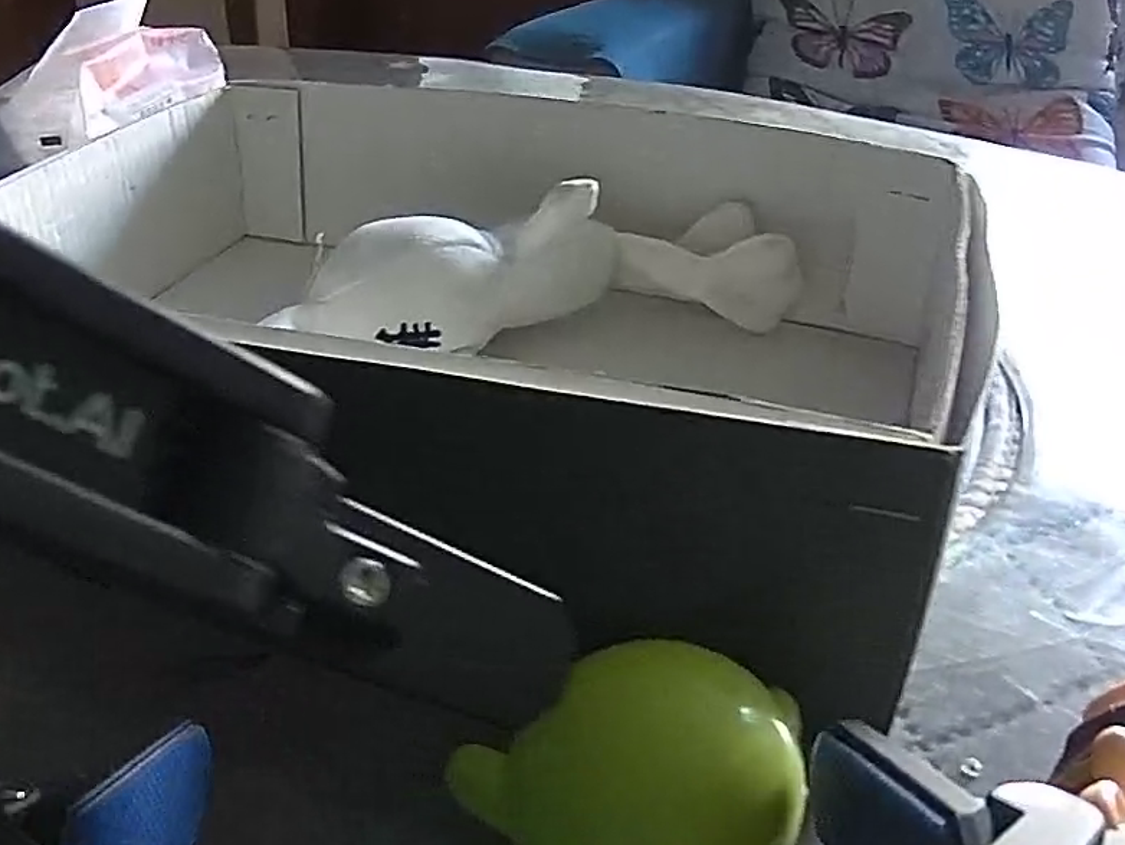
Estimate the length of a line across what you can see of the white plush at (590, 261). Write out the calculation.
True size ≈ 14.5 cm
Edges: (314, 279), (795, 248)
Size in pixels = √((795 - 314)² + (279 - 248)²) = 482 px
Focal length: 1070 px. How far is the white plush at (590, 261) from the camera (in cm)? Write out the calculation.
Distance from the camera = focal length × true size / size in pixels = 1070 × 14.5 / 482 = 32.2 cm
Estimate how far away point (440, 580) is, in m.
0.122
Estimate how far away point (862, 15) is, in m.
1.495
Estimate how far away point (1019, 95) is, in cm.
140.6
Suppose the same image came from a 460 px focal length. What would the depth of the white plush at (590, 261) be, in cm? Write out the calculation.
Distance from the camera = focal length × true size / size in pixels = 460 × 14.5 / 482 = 13.8 cm
